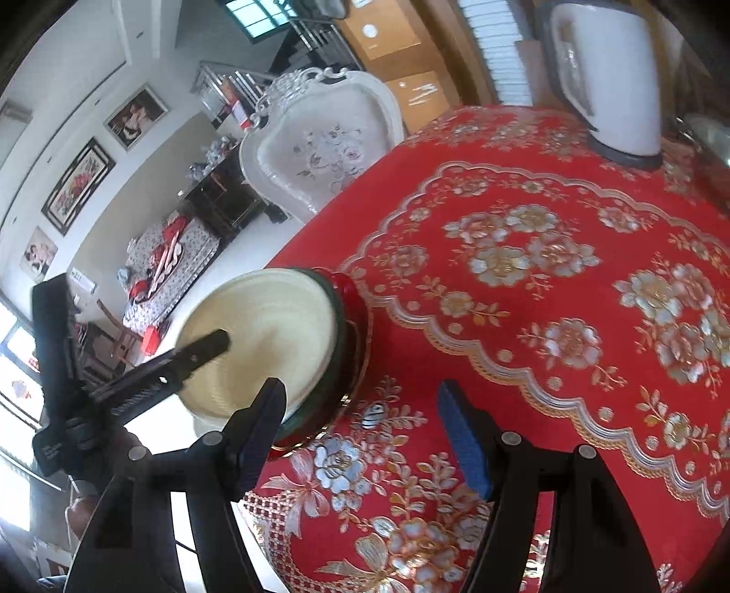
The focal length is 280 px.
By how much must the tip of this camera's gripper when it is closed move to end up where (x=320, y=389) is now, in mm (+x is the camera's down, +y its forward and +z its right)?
(16, 50, -28)

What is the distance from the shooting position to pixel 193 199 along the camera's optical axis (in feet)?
8.322

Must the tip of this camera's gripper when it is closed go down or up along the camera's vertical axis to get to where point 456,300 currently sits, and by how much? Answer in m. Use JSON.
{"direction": "up", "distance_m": 0.045}

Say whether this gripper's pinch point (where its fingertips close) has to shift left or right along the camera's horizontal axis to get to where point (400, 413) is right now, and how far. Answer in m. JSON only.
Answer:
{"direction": "right", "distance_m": 0.030}

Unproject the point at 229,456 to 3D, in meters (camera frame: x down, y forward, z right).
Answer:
(0.044, 0.070, -0.040)

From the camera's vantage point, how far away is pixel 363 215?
0.412 meters

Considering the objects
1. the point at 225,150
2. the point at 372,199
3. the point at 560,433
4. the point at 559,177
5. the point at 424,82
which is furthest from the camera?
the point at 225,150

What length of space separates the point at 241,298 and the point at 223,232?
3.189m

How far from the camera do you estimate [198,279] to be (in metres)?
2.876

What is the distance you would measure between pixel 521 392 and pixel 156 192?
4.191m

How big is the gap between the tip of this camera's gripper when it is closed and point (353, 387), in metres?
0.070

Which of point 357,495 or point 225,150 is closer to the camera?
point 357,495

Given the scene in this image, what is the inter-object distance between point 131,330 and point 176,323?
1058 millimetres

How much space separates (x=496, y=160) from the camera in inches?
13.54

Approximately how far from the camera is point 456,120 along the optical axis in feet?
1.614

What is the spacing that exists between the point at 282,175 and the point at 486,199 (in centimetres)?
62.4

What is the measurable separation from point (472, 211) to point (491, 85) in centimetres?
87.2

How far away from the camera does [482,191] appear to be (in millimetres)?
318

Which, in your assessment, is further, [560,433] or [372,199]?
[372,199]

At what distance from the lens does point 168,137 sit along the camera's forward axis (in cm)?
259.1

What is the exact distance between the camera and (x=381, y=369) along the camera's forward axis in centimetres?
24.8

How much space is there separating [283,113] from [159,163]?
349.9 cm

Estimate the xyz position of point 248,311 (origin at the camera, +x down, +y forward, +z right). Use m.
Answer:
(0.001, 0.244, -0.104)

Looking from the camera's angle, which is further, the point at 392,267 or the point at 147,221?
the point at 147,221

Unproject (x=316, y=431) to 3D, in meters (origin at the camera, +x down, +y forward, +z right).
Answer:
(0.085, 0.183, -0.031)

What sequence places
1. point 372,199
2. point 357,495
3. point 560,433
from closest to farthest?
point 560,433 → point 357,495 → point 372,199

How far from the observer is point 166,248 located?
104.06 inches
